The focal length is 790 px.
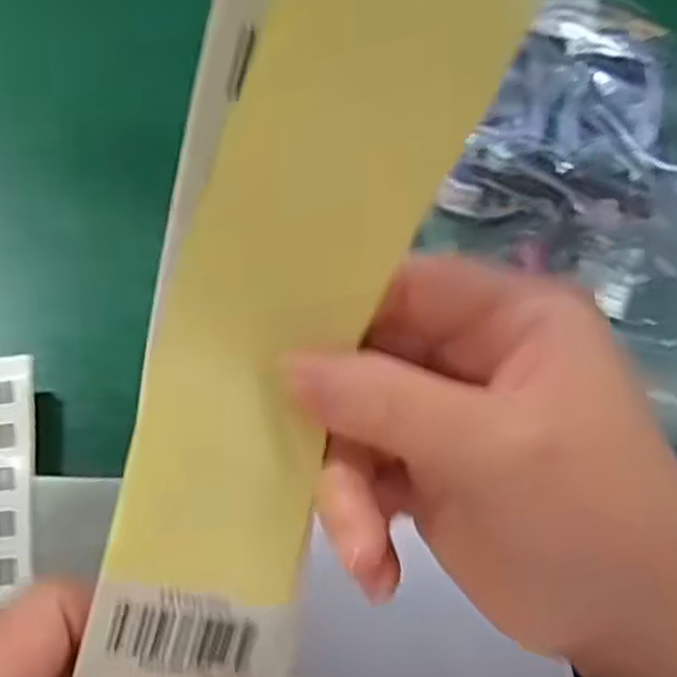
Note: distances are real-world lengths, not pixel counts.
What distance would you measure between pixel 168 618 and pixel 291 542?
38 millimetres

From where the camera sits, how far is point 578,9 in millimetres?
571

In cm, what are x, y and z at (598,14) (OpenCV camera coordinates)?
(15.5, -19.1, 57.4)

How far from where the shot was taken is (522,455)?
0.183m

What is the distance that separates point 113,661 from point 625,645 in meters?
0.134

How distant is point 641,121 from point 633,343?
13.0 cm

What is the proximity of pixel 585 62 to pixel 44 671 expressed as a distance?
46.4 centimetres

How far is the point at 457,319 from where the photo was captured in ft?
0.684

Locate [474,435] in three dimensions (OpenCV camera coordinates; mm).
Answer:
(30, 24, 187)

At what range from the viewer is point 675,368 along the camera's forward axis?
1.665 feet

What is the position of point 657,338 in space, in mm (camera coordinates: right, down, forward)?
(182, 8, 505)

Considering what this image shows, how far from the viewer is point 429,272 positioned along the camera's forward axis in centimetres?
20.7

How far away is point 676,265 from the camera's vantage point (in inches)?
19.33

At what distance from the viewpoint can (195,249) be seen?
0.596 ft

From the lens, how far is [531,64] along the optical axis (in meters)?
0.528

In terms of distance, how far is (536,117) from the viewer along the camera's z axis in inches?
20.82
